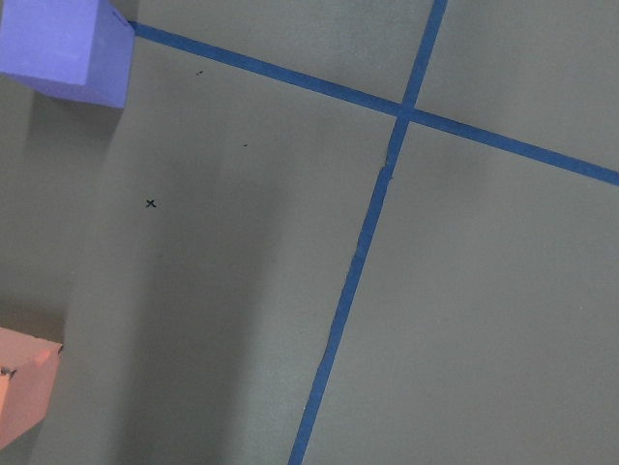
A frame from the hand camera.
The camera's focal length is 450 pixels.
The z-distance from the camera to pixel [397, 68] is 341 millimetres.
As the crow flies, pixel [239, 356] to pixel [578, 139] is 311 millimetres.
The distance from the camera to pixel [257, 299] is 345 millimetres.
Pixel [334, 370] lies at a distance from pixel [531, 350] of about 155 millimetres.
The z-distance from the camera to pixel [334, 370] is 347 millimetres.
